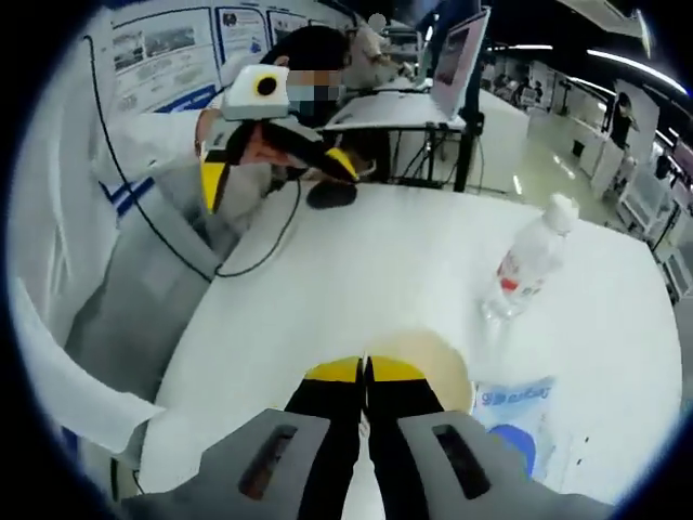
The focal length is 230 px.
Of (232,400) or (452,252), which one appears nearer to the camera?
(232,400)

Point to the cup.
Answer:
(436,362)

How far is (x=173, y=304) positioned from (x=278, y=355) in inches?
7.95

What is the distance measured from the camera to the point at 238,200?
1.730 ft

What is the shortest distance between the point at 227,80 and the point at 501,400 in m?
0.454

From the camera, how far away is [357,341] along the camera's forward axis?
0.256m

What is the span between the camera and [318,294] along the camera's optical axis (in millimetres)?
305

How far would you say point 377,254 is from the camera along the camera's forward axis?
13.68 inches

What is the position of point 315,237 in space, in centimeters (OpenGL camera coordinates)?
(-7.3, 2.6, -38.2)

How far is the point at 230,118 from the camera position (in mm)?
186

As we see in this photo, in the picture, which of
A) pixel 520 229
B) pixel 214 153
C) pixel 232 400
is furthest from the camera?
pixel 520 229

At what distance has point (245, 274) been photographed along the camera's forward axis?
1.103 ft

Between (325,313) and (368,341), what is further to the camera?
(325,313)

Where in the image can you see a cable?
(269, 255)

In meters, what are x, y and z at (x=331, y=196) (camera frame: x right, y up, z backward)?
(-0.053, 0.111, -0.437)

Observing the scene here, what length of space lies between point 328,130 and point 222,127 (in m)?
0.249

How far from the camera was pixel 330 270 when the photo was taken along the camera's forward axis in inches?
13.07

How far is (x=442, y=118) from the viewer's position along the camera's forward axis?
1.177ft

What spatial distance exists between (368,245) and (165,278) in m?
0.337

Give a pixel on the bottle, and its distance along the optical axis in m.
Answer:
[527,261], 0.170 m

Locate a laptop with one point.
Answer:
[466,54]
